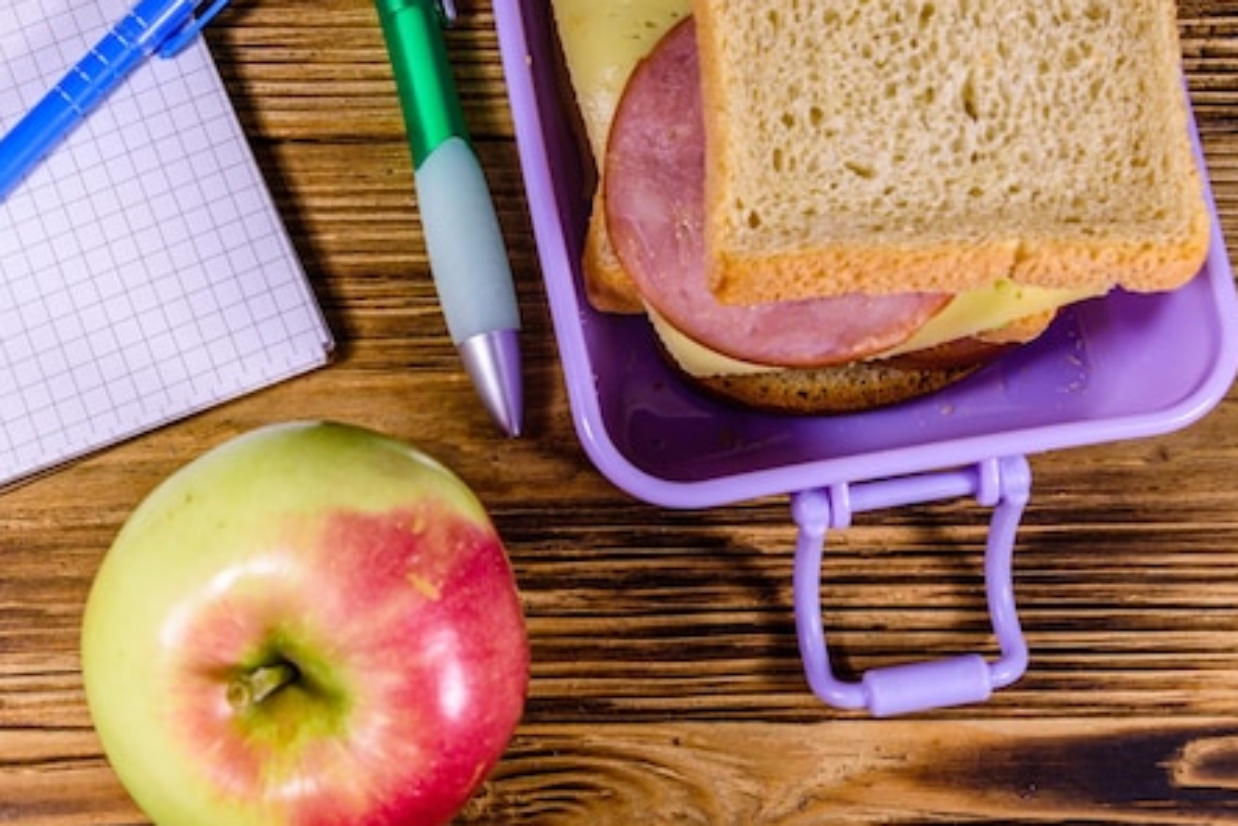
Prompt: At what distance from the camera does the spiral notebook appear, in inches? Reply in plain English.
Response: It's 19 inches away.

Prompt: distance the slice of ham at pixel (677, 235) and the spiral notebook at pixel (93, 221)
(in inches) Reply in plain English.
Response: Estimated: 5 inches.

